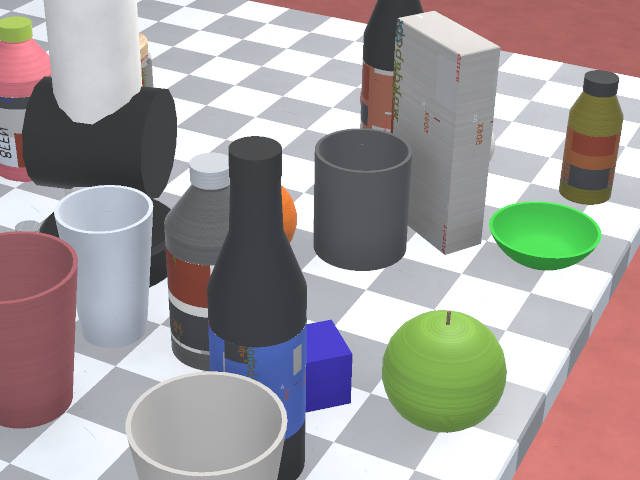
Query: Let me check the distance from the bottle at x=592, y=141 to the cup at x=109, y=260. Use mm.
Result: The real-world distance between the bottle at x=592, y=141 and the cup at x=109, y=260 is approximately 455 millimetres.
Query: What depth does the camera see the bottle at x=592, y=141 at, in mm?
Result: The camera is separated from the bottle at x=592, y=141 by 1061 millimetres.
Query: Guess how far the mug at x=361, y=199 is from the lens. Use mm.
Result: From where the picture was taken, the mug at x=361, y=199 is about 957 millimetres away.
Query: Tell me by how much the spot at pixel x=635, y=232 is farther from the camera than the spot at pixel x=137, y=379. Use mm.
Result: The depth of the spot at pixel x=635, y=232 exceeds that of the spot at pixel x=137, y=379 by 190 millimetres.
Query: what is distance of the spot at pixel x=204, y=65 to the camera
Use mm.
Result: The distance between the lens and the spot at pixel x=204, y=65 is 1354 millimetres.
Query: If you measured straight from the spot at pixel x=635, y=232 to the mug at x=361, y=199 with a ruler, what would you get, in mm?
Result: The mug at x=361, y=199 lies at a distance from the spot at pixel x=635, y=232 of about 264 millimetres.
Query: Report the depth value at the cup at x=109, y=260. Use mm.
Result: The cup at x=109, y=260 has a depth from the camera of 848 millimetres.
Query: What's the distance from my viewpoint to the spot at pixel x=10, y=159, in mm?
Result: Relative to the camera, the spot at pixel x=10, y=159 sits at a depth of 1104 millimetres.
